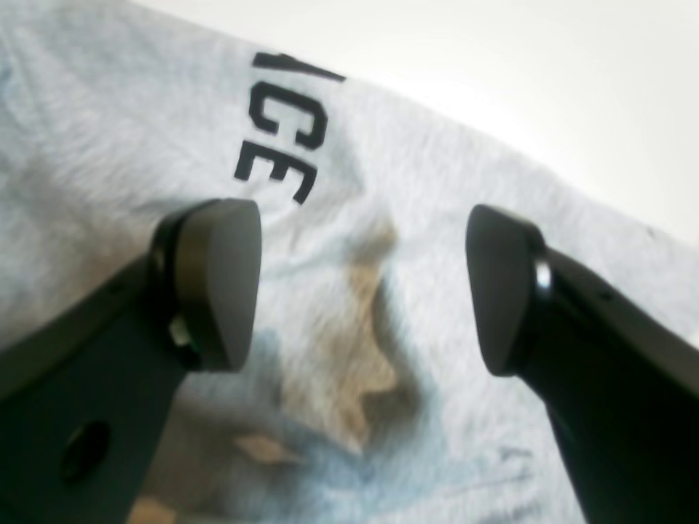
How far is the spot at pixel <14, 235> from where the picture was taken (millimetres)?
161 mm
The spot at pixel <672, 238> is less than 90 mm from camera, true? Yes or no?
no
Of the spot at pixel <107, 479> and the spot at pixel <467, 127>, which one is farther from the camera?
the spot at pixel <467, 127>
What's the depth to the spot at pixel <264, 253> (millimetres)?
171 mm
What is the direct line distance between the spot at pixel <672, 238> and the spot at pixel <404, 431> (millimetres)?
162 mm
